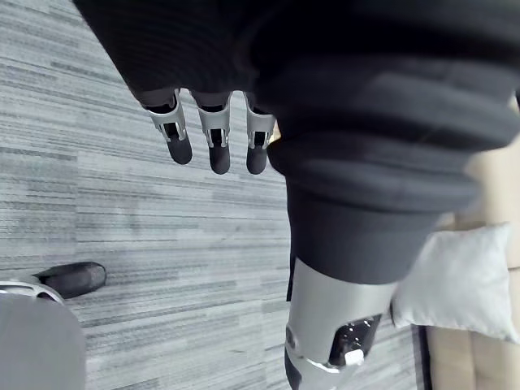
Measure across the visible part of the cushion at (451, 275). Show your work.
Actual size ≈ 36.6 cm
Endpoints: (448, 231), (456, 328)
Size in the image = √((456 - 448)² + (328 - 231)²) = 97 px
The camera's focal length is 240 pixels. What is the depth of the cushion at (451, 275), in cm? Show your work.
Distance = focal length × actual size / size in the image = 240 × 36.6 / 97 = 90.6 cm
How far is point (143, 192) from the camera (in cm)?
58.8
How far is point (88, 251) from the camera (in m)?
0.52
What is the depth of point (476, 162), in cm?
102.1
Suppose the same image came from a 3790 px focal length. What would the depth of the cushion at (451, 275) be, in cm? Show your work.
Distance = focal length × actual size / size in the image = 3790 × 36.6 / 97 = 1430.0 cm
